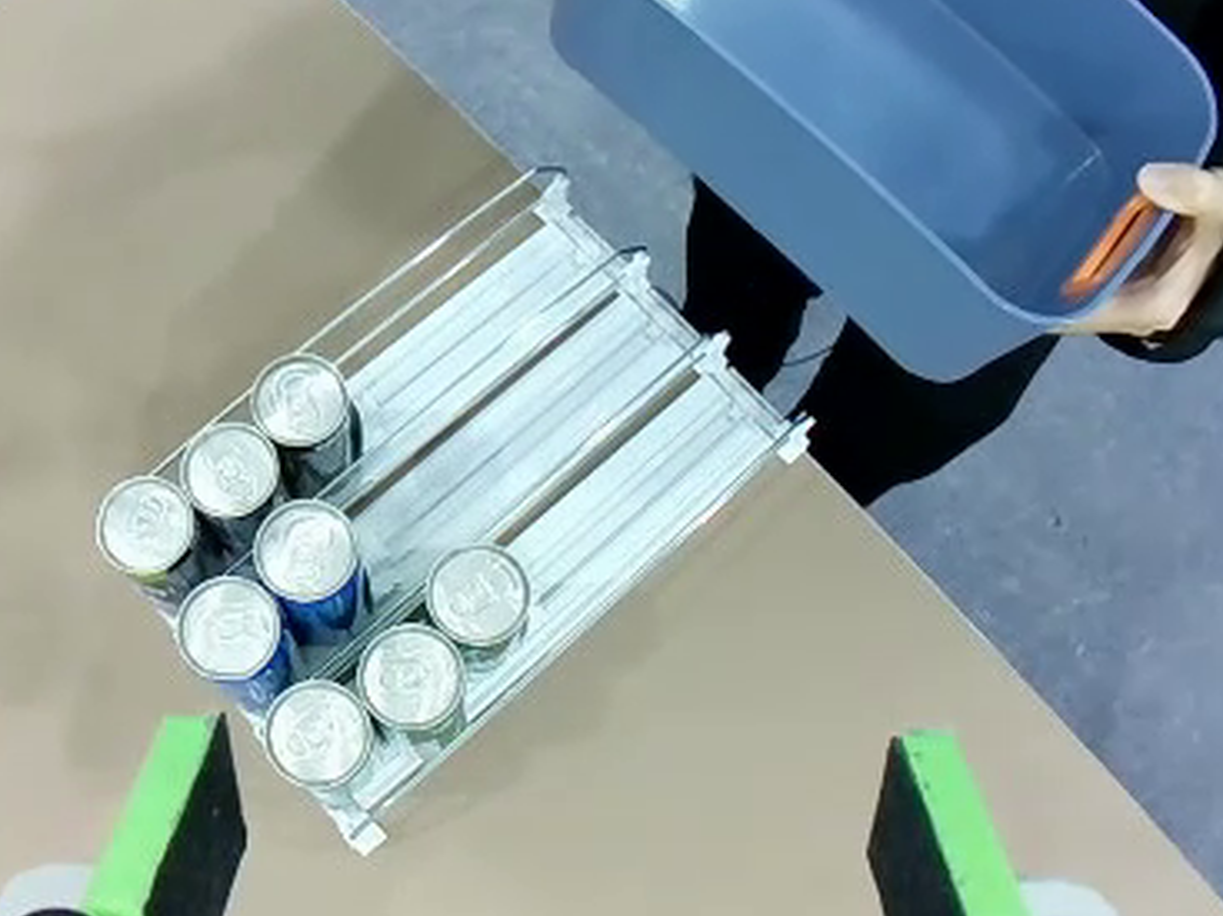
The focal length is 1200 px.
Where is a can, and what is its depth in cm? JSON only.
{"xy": [231, 637], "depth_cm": 56.3}
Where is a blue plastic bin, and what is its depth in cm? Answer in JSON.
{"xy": [854, 31], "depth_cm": 59.2}
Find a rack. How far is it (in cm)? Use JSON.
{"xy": [551, 421], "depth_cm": 75.9}
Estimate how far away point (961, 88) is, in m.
0.59
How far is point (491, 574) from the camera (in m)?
0.59
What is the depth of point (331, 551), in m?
0.58
